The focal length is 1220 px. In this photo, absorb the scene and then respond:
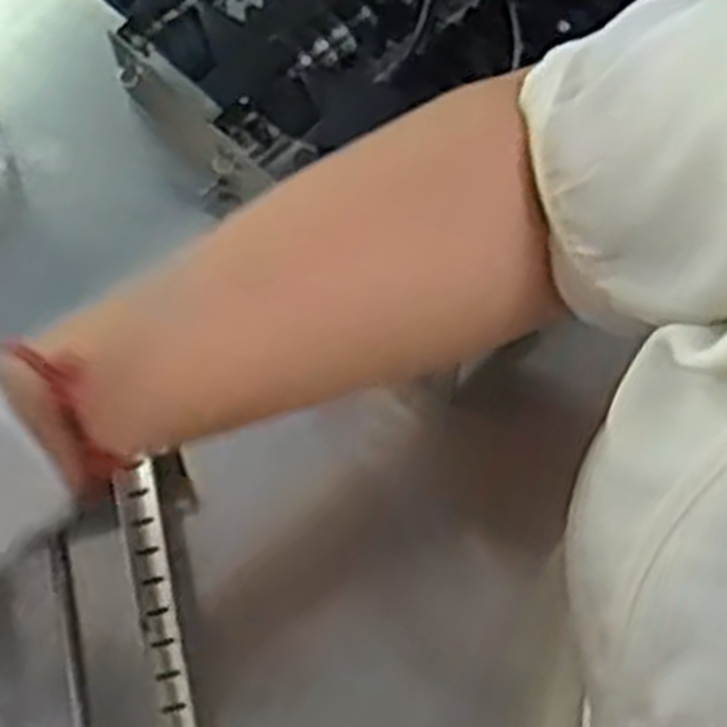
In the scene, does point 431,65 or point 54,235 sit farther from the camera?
point 54,235

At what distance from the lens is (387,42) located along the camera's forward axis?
56.1 centimetres

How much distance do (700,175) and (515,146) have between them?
0.313 feet

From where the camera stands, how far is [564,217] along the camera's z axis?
15.52 inches

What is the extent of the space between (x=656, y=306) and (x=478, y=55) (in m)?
0.218

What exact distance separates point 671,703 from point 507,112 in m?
0.198

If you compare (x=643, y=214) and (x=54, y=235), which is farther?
(x=54, y=235)

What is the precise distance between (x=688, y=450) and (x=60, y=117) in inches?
17.30

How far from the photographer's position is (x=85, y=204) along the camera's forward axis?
660 millimetres

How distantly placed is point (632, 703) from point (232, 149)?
1.102 feet

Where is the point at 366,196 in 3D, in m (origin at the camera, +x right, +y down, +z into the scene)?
(0.001, -0.056, 0.408)

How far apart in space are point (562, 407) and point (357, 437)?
12.0 centimetres

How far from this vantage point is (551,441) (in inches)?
25.90

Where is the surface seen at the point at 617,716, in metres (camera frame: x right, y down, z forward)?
(0.071, 0.098, 0.358)

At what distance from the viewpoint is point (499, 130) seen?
419mm

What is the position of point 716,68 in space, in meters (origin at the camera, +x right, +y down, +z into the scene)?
(0.096, -0.080, 0.328)

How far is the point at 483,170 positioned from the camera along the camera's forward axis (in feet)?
1.364

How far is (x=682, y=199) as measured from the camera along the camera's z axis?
34.4 centimetres

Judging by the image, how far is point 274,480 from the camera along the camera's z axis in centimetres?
61.9

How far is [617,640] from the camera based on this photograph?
1.166 ft

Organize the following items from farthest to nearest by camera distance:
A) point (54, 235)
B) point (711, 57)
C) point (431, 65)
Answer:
point (54, 235)
point (431, 65)
point (711, 57)

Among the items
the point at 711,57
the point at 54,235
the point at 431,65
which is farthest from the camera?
the point at 54,235
